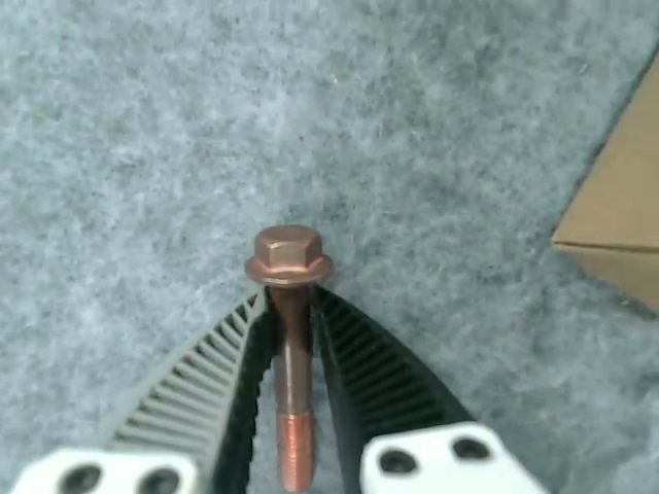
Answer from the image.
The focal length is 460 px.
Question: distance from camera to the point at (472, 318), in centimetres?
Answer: 13.0 cm.

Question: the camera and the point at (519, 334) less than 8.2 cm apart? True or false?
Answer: False.

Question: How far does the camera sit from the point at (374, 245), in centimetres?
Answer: 12.6 cm.

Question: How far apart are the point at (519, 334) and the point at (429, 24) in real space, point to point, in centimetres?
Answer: 9.0 cm.

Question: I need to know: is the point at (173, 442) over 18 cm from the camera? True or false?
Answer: False.

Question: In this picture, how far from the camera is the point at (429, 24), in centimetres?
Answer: 12.7 cm.

